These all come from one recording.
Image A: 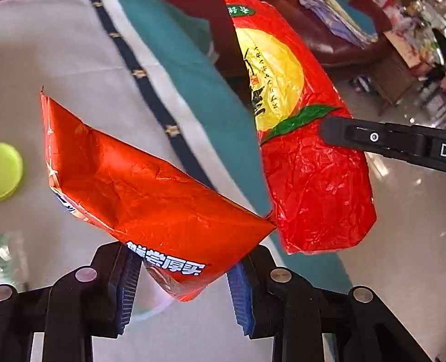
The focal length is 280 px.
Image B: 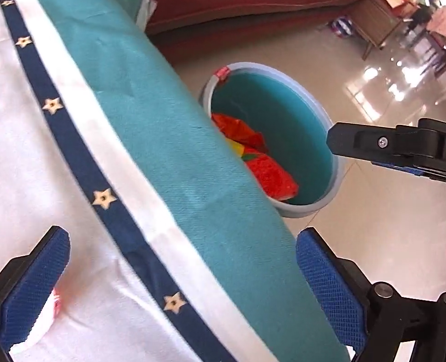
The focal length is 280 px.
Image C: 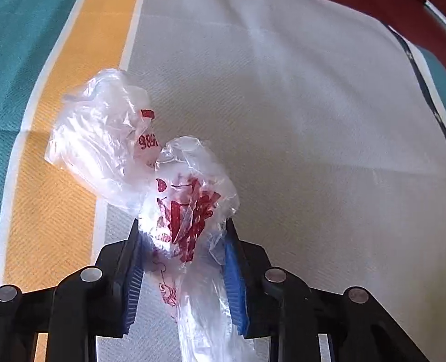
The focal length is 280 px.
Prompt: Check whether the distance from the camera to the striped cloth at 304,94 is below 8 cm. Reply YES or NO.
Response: NO

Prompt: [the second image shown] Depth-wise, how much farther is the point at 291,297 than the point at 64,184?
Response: 4.5 cm behind.

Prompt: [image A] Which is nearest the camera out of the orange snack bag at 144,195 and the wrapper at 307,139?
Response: The orange snack bag is closer.

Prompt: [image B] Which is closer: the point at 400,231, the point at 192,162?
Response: The point at 192,162 sits closer.

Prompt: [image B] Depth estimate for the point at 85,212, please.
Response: About 17.7 cm from the camera.

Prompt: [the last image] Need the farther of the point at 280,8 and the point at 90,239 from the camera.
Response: Looks like the point at 280,8.

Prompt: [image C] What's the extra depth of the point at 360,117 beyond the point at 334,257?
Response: My estimate is 4.9 cm.

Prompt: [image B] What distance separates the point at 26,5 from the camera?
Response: I'd say 21.3 cm.

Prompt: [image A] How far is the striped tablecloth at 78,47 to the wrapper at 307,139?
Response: Looks like 29.9 cm.

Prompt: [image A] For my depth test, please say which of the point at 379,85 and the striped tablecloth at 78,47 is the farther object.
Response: Looks like the point at 379,85.

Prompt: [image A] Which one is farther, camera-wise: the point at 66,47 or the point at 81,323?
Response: The point at 66,47 is the more distant one.

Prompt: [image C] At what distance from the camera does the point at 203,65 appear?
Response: I'd estimate 17.8 cm.

